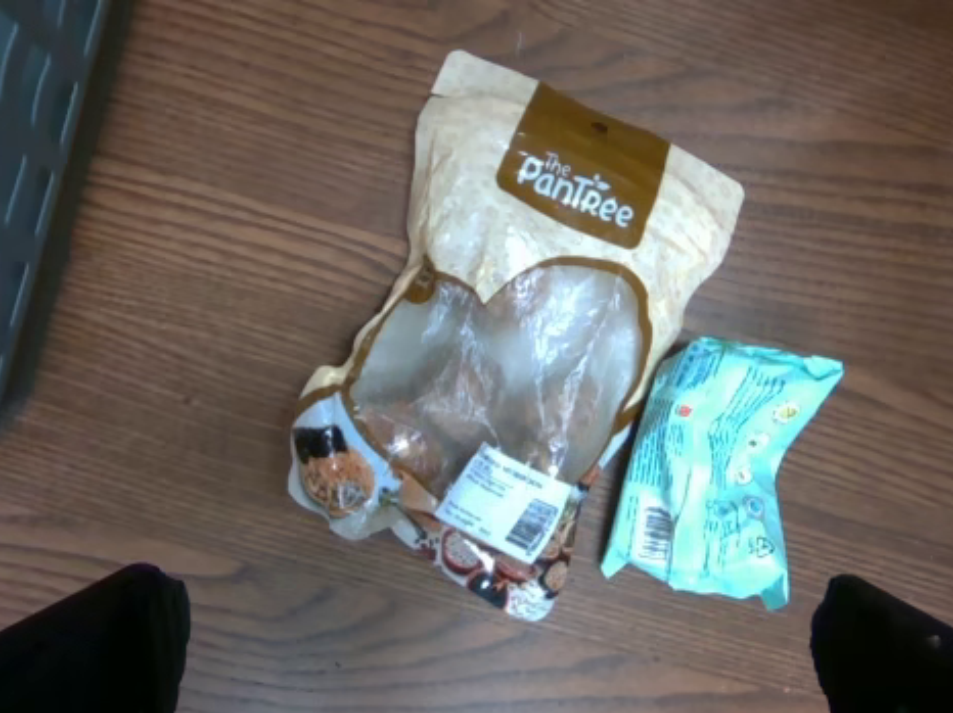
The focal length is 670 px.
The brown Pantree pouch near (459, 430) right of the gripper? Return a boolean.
False
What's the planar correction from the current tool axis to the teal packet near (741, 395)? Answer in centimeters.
10.7 cm right, 6.4 cm down.
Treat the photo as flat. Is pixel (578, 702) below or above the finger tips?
Below.
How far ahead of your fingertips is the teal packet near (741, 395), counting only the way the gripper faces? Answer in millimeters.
Approximately 182 mm.
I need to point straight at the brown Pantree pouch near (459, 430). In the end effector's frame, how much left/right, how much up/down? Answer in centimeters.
1.5 cm left, 7.2 cm down.
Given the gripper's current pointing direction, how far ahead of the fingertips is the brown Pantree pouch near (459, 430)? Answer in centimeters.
Approximately 16.6 cm.
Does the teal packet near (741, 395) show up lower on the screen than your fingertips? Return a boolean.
False.
